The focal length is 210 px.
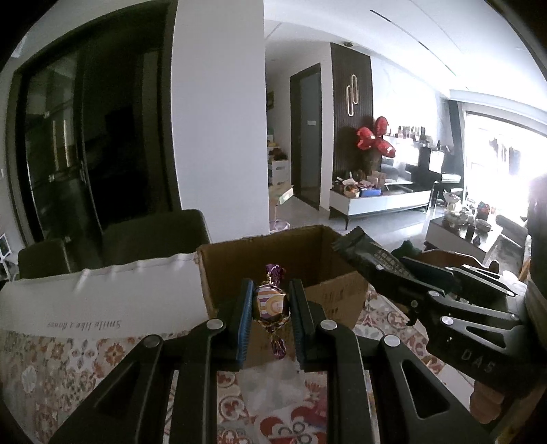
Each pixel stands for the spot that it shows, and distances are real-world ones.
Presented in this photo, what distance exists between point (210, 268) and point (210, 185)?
3.431 feet

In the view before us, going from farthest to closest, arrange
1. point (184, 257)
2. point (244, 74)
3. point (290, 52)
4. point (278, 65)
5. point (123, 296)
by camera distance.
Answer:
point (278, 65)
point (290, 52)
point (244, 74)
point (184, 257)
point (123, 296)

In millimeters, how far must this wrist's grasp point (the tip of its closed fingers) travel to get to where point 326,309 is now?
169

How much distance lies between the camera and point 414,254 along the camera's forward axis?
0.441 meters

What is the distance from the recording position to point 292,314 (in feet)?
0.322

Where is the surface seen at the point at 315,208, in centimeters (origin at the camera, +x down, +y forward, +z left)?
(-34.5, 301.4, -64.8)

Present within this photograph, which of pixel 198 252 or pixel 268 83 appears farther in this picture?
pixel 268 83

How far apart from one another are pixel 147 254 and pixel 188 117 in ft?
2.936

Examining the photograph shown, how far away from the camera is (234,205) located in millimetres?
1396

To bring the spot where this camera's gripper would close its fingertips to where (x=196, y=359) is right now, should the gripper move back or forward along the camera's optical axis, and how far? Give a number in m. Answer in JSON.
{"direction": "back", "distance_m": 0.070}

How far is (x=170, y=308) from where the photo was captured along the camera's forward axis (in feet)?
1.293

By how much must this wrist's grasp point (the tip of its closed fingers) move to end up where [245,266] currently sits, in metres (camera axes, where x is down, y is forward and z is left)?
(0.024, 0.229, 0.043)

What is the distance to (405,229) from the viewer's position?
2392 millimetres

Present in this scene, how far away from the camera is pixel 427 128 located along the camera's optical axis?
266.1cm

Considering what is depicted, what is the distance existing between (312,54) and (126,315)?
322.4cm

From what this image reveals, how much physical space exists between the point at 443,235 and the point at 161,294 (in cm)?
209.4

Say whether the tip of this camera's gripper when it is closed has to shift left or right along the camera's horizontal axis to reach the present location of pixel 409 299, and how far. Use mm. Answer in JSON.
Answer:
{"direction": "right", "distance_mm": 83}

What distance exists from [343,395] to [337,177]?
263.0 cm

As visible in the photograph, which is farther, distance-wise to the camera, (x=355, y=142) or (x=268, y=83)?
(x=268, y=83)

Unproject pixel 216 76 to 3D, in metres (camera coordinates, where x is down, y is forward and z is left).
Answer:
(-0.949, 0.987, 0.332)

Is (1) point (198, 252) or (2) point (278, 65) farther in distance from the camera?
(2) point (278, 65)

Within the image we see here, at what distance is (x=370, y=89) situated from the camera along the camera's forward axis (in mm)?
2075

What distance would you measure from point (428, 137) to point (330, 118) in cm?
213.0

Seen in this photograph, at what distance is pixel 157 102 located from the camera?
100.0cm

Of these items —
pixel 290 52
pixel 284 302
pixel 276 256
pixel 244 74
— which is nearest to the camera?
pixel 284 302

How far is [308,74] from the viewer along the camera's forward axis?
236.6 centimetres

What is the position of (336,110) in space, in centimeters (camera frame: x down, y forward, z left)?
(-143.3, 209.5, -76.5)
